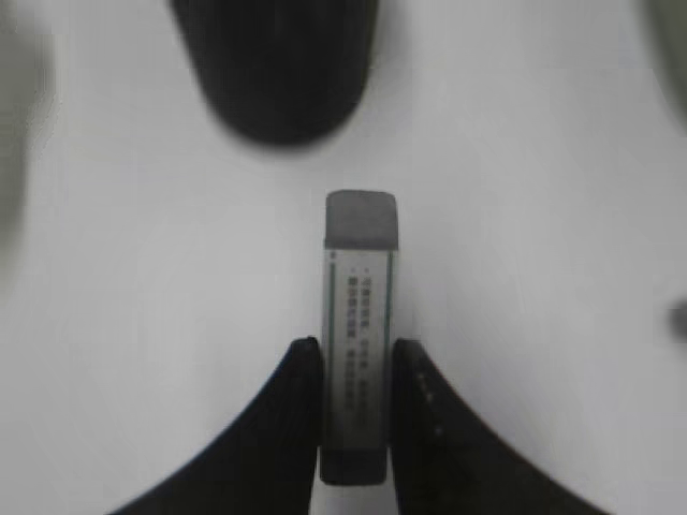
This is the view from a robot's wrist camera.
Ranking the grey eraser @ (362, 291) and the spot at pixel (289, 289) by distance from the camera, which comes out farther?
the spot at pixel (289, 289)

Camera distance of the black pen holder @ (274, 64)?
17.2cm

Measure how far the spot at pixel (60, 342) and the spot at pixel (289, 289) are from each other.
8.9cm

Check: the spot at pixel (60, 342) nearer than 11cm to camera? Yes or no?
no

